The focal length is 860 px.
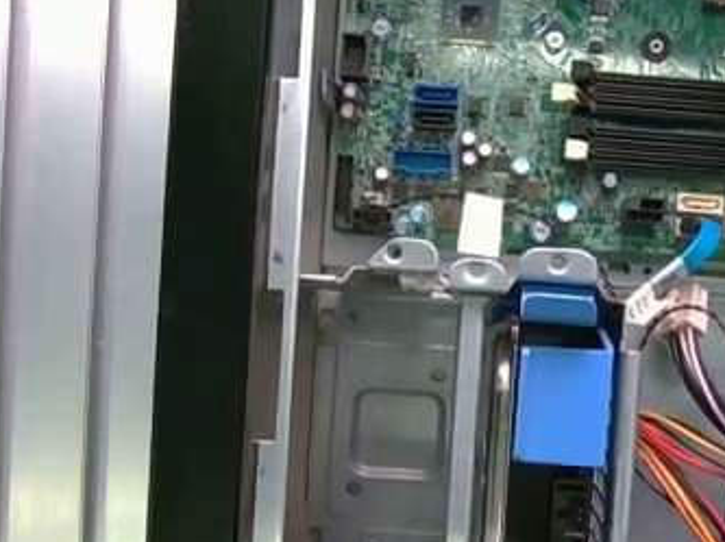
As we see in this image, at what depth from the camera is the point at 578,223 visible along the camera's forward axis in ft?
1.057

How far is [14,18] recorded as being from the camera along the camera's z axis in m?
0.374

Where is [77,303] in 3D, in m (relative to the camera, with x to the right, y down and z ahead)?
(-0.113, 0.014, 0.366)

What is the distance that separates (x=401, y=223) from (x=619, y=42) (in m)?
0.108

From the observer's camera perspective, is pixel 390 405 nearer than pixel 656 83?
No

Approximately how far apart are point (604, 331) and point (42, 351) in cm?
25.3

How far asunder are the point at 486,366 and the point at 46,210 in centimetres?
23.6

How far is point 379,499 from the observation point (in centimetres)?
34.3

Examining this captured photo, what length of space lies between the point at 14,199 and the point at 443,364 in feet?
0.606

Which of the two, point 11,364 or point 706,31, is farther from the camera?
point 11,364

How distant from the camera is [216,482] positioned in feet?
0.588

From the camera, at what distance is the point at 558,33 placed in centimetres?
32.5

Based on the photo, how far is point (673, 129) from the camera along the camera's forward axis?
0.316 metres

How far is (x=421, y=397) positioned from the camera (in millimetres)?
344

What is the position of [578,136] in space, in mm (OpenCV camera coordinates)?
(77, -48, 305)

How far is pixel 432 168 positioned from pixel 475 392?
150 mm

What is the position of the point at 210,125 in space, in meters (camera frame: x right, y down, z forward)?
(-0.030, -0.029, 0.182)

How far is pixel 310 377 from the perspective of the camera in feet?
1.126

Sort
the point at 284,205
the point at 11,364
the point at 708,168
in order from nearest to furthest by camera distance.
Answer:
the point at 284,205 → the point at 708,168 → the point at 11,364

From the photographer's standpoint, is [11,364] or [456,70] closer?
[456,70]

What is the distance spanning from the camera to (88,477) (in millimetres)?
363

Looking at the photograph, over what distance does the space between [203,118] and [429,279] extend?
6.1 centimetres

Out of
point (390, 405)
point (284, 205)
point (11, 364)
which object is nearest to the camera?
point (284, 205)
